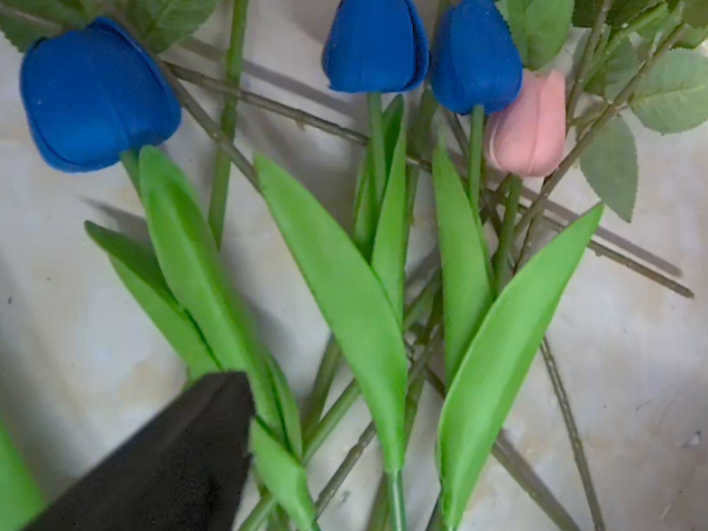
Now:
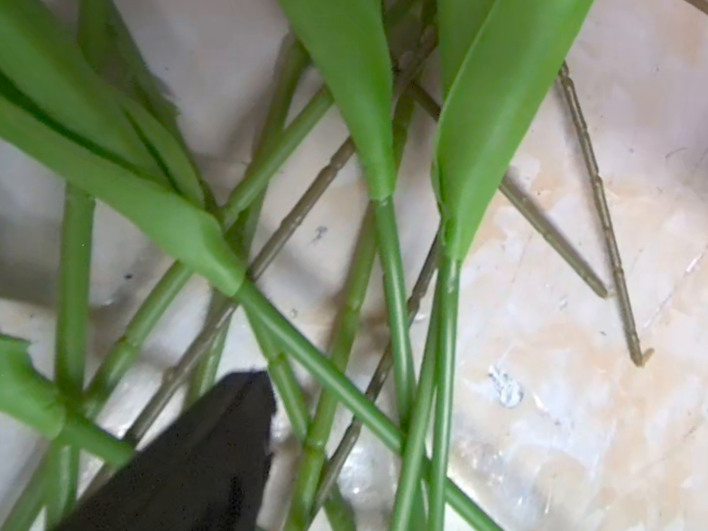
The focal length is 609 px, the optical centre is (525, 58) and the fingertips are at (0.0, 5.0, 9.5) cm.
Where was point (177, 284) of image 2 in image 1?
out of view
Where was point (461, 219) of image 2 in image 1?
[456, 491]
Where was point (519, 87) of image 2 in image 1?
[502, 381]
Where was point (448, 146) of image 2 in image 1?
[448, 430]
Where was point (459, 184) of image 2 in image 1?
[455, 461]
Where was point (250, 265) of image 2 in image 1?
[314, 509]
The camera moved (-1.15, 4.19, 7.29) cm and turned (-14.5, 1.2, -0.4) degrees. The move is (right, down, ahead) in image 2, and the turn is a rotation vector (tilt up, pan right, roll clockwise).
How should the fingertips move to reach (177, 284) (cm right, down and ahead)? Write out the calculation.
Match in image 1: out of view, so can't triangulate
Estimated depth: about 14.9 cm
Right of the camera: about -8.5 cm
Down from the camera: about 5.2 cm
Offset = (right, down, depth) - fingertips = (-8.5, 5.2, 14.9) - (0.0, 5.0, 9.5) = (-8.5, 0.2, 5.4) cm
Would closing now pinch that exact spot? no
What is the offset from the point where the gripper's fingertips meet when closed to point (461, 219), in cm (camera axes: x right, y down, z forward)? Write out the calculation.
Match in image 1: (456, 491)
Lens distortion: small, but non-square pixels can throw off triangulation
Estimated depth: about 16.1 cm
Right of the camera: about -1.7 cm
Down from the camera: about 4.0 cm
Offset = (right, down, depth) - fingertips = (-1.7, 4.0, 16.1) - (0.0, 5.0, 9.5) = (-1.7, -1.0, 6.6) cm
Would closing now pinch that exact spot? no
